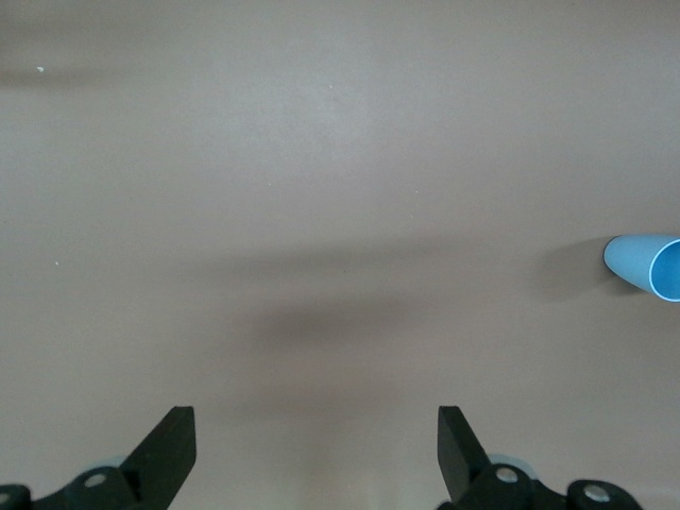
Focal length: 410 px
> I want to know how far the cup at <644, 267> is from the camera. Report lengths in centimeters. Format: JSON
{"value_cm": 50.0}
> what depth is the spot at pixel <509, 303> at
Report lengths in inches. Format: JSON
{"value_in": 23.4}
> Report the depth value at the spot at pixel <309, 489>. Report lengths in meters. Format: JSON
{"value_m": 0.658}
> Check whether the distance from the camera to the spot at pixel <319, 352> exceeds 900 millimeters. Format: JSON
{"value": false}
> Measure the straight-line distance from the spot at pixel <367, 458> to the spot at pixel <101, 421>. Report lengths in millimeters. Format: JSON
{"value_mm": 410}
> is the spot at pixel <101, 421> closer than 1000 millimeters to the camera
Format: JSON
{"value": true}
